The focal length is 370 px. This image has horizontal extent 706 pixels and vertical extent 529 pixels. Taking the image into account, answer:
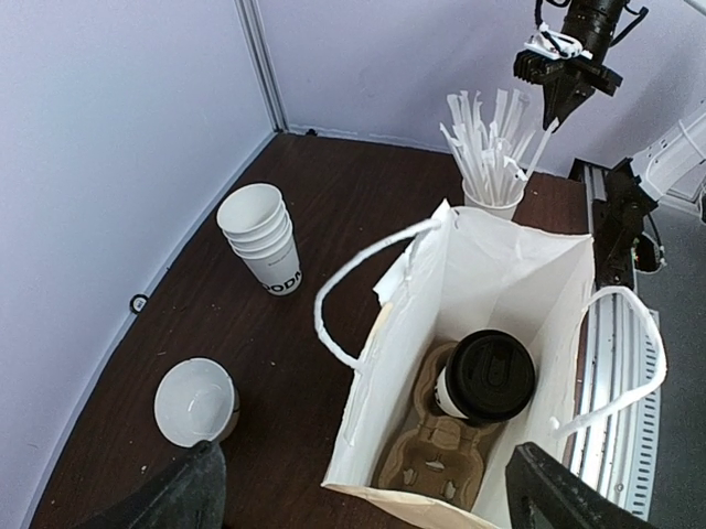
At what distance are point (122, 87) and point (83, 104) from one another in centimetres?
7.9

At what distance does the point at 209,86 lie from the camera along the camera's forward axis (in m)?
0.64

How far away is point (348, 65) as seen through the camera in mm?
699

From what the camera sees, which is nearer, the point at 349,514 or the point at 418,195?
the point at 349,514

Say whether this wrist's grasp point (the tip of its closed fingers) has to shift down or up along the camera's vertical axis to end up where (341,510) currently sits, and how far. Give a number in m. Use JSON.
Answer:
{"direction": "down", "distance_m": 0.221}

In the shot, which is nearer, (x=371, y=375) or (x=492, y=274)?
(x=371, y=375)

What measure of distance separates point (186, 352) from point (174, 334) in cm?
4.5

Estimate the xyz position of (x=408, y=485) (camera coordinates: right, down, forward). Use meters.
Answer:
(0.053, 0.240, 0.377)

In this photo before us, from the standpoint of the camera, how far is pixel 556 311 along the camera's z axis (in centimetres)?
28.7

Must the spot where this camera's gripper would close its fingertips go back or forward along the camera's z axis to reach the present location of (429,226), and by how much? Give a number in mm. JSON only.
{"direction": "forward", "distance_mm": 158}

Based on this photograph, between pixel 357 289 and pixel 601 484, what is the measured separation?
0.44 metres

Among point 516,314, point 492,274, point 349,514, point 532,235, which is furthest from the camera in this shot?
point 349,514

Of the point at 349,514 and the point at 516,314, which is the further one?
the point at 349,514

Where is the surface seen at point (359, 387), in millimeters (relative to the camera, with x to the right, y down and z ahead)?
(-2, 62, 201)

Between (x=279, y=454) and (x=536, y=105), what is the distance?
0.74 m

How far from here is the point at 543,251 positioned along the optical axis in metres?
0.26

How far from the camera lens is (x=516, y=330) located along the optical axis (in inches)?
13.67

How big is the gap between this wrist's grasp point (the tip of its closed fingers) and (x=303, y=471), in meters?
0.37

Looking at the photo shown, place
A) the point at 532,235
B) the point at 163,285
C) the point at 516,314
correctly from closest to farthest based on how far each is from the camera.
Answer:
1. the point at 532,235
2. the point at 516,314
3. the point at 163,285

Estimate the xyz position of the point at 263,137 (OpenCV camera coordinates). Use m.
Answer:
(-0.245, -0.340, 0.847)

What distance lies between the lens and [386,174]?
2.295ft

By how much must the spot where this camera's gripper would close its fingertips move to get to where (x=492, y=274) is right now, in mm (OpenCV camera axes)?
(109, -54, 208)

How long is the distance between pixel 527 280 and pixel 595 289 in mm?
312

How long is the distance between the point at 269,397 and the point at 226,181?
50.6 cm

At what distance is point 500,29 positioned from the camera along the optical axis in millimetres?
527

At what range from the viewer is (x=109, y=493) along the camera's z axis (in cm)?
39.1

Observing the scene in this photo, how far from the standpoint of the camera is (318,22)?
63.4cm
